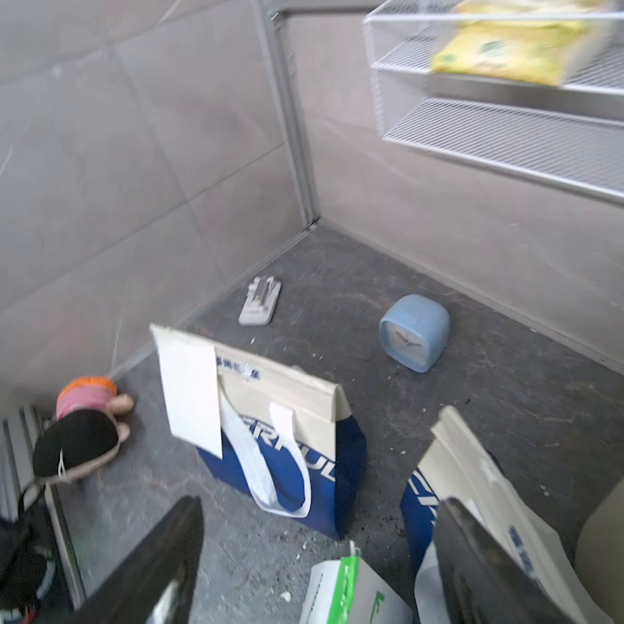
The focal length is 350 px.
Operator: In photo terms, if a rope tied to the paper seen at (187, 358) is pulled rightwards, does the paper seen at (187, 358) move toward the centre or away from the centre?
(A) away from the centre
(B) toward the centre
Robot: (B) toward the centre
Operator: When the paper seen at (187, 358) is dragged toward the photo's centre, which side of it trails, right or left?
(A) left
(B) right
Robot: (A) left
